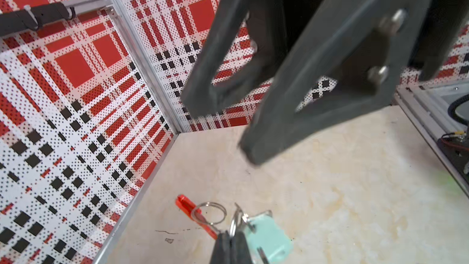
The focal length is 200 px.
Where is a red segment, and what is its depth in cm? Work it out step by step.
Location: (72, 63)
Endpoints: (65, 74), (85, 60)
Size in the image = sqrt((85 - 65)^2 + (74 - 60)^2) = 24 px
Actual size: about 5.7 cm
Distance = focal length * actual size / size in the image = 200 * 5.7 / 24 = 47.5 cm
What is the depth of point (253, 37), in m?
0.119
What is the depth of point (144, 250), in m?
0.453
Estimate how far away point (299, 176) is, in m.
0.475
